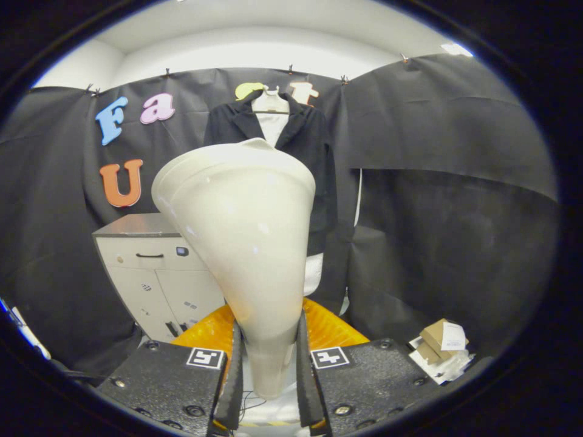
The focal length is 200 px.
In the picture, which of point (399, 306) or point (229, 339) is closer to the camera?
point (229, 339)

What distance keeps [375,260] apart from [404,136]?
0.634 metres

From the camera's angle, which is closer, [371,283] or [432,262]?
[432,262]

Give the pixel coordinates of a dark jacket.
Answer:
[313, 152]

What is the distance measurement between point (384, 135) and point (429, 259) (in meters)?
0.590

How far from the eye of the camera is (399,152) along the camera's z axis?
61.0 centimetres

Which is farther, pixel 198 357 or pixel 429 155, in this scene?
pixel 429 155

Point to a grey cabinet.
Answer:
(152, 274)

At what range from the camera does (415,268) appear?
2.218ft

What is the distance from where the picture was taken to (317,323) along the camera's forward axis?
0.326ft

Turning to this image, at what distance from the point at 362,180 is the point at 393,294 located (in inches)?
24.96

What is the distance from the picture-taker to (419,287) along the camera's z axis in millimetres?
650

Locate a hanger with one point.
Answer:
(269, 98)

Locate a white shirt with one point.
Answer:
(272, 124)

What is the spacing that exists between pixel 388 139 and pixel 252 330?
80.5cm

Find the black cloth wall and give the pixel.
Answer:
[455,201]

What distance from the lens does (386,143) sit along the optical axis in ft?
2.148

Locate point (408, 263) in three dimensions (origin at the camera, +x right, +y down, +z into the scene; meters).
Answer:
(0.504, 0.213, 0.705)

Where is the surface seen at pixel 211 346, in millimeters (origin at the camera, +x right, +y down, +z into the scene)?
(-37, 72, 68)

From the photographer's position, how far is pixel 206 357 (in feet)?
0.177

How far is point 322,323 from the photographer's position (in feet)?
0.324

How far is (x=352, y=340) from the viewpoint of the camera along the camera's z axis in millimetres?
77
